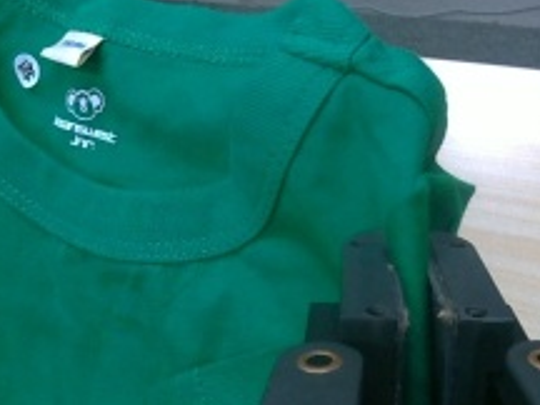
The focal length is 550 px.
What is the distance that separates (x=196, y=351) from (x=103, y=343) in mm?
32

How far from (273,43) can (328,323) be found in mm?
87

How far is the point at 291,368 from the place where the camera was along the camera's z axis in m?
0.066

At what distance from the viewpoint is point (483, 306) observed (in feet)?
0.245

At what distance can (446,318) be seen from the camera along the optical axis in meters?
0.076

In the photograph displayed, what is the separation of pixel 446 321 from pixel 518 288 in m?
0.167

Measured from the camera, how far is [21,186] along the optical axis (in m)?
0.175

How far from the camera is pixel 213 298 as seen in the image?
0.151 metres

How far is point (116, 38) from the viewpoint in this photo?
166 millimetres

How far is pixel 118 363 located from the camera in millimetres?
166

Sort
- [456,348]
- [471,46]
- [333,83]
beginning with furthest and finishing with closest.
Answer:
1. [471,46]
2. [333,83]
3. [456,348]

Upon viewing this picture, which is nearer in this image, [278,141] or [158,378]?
[278,141]

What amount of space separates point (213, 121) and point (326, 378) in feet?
0.334

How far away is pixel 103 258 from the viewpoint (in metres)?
0.166

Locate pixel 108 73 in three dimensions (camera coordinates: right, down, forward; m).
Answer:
(-0.045, -0.037, 0.167)

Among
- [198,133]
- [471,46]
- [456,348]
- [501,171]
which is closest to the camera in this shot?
[456,348]

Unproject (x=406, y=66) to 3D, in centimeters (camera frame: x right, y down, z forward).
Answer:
(3.2, -3.2, 12.5)

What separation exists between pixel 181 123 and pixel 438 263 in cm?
9.2

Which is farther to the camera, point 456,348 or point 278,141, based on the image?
point 278,141

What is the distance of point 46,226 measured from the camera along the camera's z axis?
17.2 centimetres

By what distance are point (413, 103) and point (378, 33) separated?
4.880ft

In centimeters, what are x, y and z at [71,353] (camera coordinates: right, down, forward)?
(-5.9, 4.6, 17.2)

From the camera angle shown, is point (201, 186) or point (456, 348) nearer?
point (456, 348)
